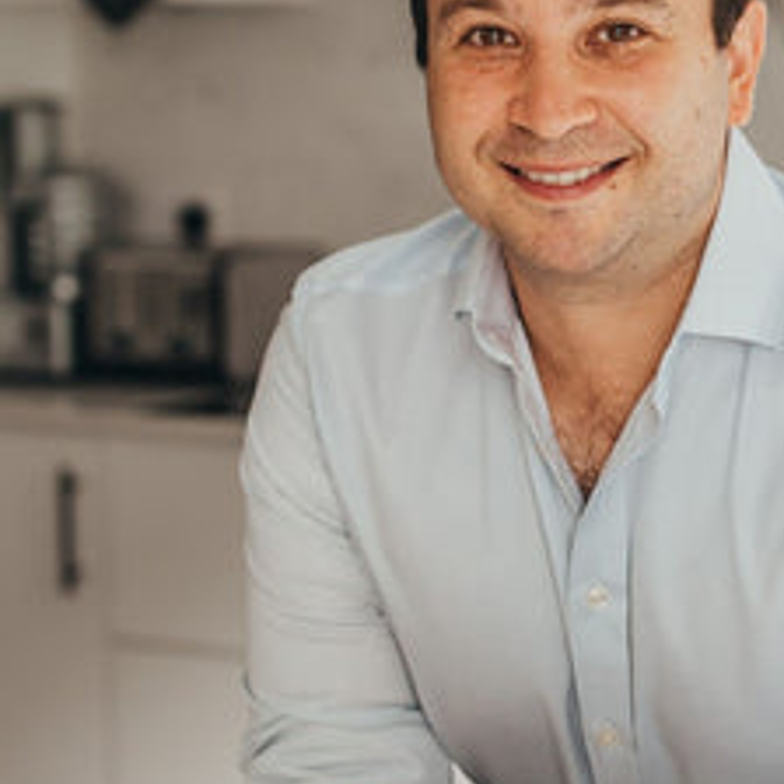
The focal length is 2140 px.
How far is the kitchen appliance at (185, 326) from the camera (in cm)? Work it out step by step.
Opposite edges: (83, 263), (300, 275)
True size: about 35.5 cm
Apparent size = sqrt((300 - 83)^2 + (275 - 263)^2) = 217 px
Depth = focal length * true size / apparent size = 2140 * 35.5 / 217 = 350.1 cm
